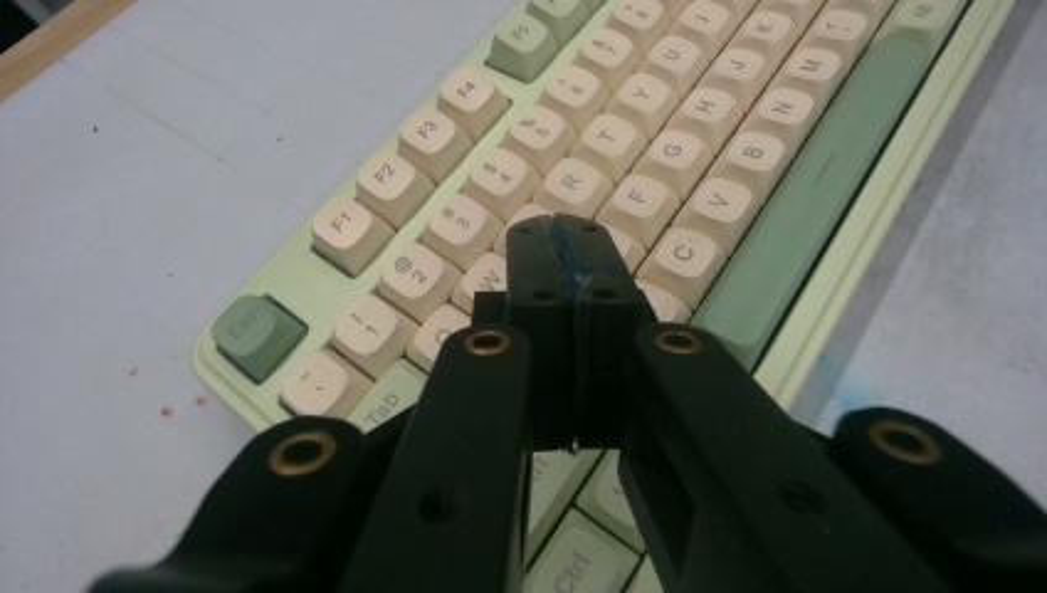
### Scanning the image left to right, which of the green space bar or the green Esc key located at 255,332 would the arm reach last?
The green space bar.

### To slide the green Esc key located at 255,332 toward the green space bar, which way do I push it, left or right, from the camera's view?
Right.

